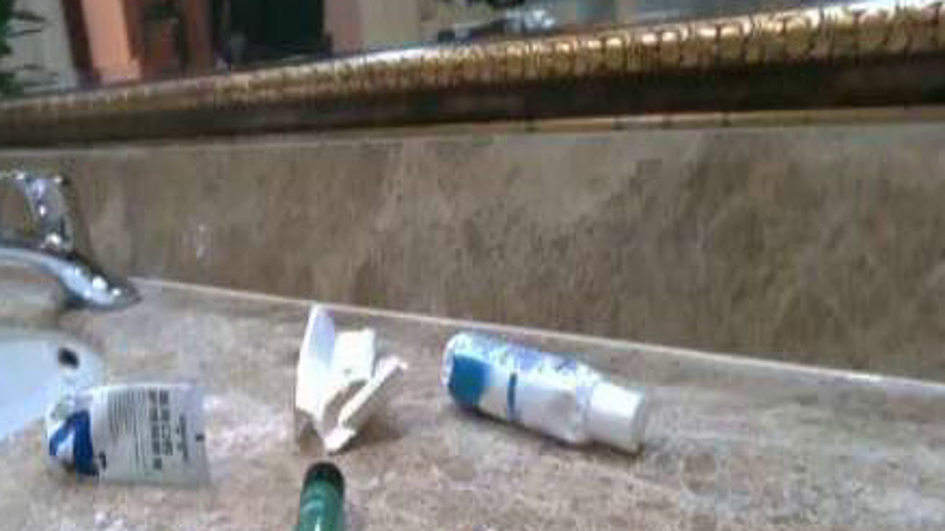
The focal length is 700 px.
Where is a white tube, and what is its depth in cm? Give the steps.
Location: (555, 396)
Opposite edges: (445, 358), (644, 428)
Span in the image = √((644 - 445)² + (428 - 358)²) = 211 px
Physical span ≈ 13.8 cm
Depth = focal length · physical span / span in the image = 700 · 13.8 / 211 = 45.8 cm
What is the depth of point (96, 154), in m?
0.83
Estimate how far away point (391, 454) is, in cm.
45.3
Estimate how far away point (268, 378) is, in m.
0.57
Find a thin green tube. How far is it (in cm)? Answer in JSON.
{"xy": [331, 514], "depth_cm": 36.9}
